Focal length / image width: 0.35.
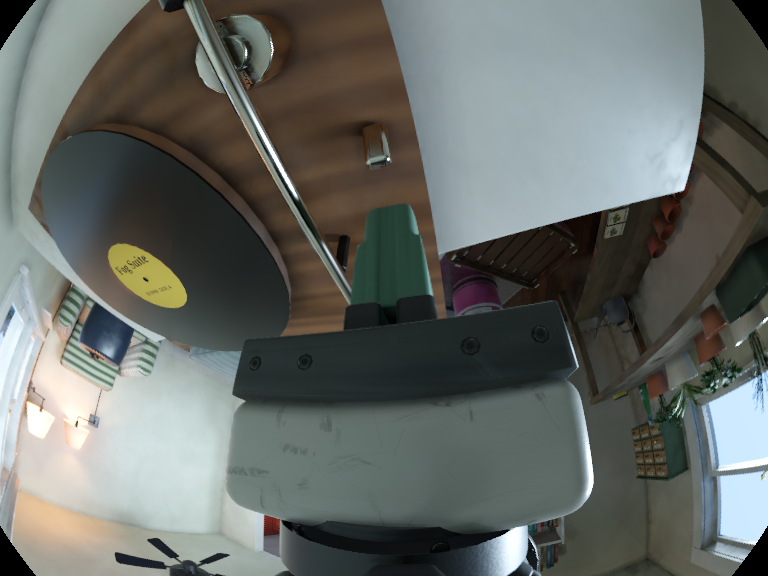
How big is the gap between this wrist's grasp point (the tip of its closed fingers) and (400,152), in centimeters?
4.7

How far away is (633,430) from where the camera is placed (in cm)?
117.3

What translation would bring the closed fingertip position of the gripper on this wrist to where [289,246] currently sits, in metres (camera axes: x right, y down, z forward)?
(-0.074, -0.005, 0.057)

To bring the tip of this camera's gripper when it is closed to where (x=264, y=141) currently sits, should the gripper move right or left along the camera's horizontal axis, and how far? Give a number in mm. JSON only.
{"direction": "left", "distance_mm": 53}

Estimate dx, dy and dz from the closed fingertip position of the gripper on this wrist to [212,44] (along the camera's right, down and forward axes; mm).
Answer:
(-65, -59, -76)

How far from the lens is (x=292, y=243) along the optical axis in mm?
184

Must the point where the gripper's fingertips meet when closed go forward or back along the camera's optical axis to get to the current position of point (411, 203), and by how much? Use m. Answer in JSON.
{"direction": "forward", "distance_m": 0.029}

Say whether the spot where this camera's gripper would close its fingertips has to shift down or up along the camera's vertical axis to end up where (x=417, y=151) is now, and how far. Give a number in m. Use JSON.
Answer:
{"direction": "up", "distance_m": 0.047}

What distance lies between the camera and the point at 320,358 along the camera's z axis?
0.228 ft

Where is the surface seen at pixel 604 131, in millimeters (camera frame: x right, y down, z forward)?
(186, -132, 149)

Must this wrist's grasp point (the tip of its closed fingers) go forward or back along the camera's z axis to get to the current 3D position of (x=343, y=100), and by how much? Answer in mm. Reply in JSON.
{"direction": "back", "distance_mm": 21}

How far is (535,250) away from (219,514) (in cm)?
435.5

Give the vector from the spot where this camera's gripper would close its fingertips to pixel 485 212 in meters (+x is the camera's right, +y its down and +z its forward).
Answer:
(0.087, -0.045, 0.104)

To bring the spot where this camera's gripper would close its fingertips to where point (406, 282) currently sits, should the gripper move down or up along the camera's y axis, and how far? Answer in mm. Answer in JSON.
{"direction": "down", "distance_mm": 23}

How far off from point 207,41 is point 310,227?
0.096 metres

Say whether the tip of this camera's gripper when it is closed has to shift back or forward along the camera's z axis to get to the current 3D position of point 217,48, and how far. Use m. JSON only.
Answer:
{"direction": "back", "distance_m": 0.074}

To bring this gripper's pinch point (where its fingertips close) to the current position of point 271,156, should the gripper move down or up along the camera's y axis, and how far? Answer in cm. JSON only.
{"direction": "up", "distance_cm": 2.8}

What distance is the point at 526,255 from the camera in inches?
42.16

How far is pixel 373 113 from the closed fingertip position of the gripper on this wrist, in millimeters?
63
